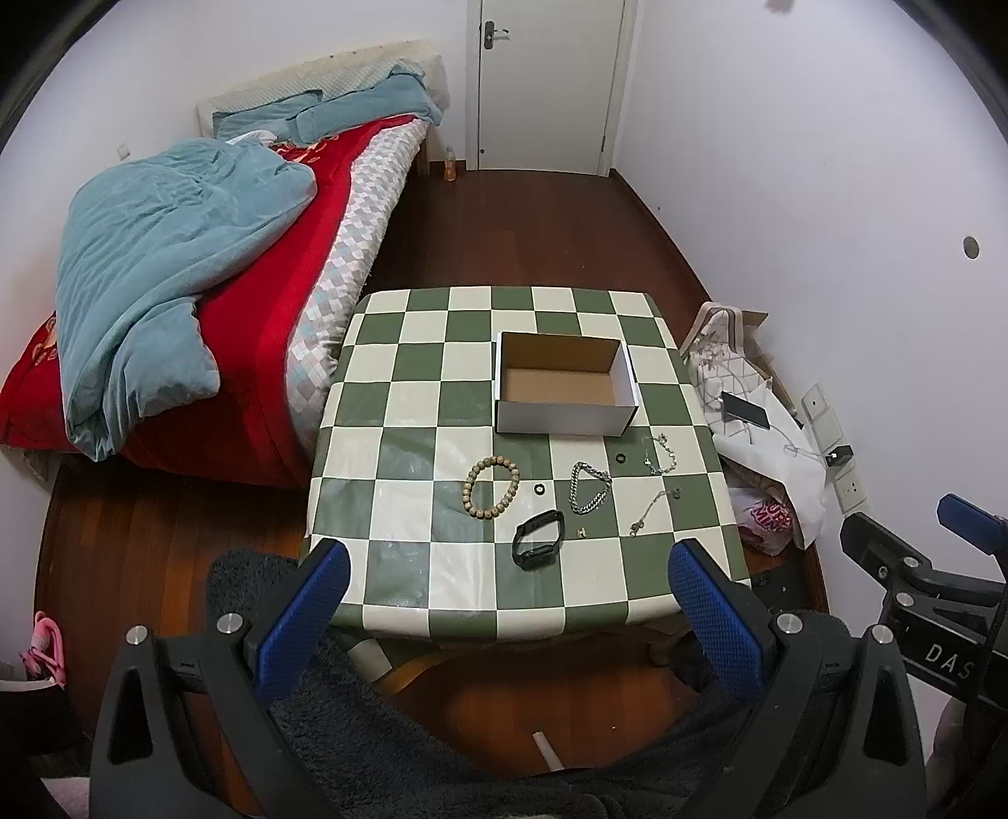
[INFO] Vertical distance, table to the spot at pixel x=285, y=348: 0.035 m
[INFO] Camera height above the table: 0.444 m
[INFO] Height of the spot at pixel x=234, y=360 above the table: 0.048 m
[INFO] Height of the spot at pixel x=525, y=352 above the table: 0.036 m
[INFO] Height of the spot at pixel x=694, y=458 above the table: 0.000 m
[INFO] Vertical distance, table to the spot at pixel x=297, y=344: 0.024 m
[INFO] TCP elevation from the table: 0.316 m
